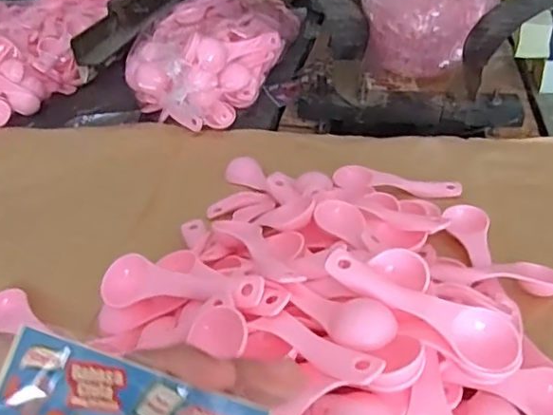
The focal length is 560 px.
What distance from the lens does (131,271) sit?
0.364m

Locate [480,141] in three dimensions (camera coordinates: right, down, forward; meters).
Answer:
(0.206, -0.067, 0.556)

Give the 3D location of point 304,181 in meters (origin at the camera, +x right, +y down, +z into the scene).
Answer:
(0.025, -0.023, 0.489)

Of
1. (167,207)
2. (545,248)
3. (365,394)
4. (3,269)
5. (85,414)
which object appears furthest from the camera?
(167,207)

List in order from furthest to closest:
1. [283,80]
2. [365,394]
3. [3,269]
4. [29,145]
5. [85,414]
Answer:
1. [283,80]
2. [29,145]
3. [3,269]
4. [365,394]
5. [85,414]

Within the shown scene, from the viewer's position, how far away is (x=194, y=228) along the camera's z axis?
1.514ft

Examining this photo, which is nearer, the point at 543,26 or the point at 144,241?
the point at 144,241

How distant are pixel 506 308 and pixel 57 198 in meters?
0.406

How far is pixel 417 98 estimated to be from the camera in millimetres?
600

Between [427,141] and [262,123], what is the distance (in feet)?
0.602

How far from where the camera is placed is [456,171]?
1.687 ft

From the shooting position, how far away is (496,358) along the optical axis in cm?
28.5

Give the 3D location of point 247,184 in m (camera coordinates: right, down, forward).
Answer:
(-0.028, -0.022, 0.535)

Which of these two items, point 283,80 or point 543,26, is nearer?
point 543,26

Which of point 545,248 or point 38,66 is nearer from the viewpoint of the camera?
point 545,248

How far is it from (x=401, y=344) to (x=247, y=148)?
34.3cm

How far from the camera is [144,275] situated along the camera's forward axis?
14.26 inches

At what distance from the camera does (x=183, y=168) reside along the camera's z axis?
0.570 metres

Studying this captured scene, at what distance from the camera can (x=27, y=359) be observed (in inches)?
7.61

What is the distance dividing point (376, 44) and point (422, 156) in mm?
163

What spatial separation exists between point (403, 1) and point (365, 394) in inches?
16.39

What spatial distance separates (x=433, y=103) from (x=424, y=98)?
0.037ft

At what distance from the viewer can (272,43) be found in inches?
25.30
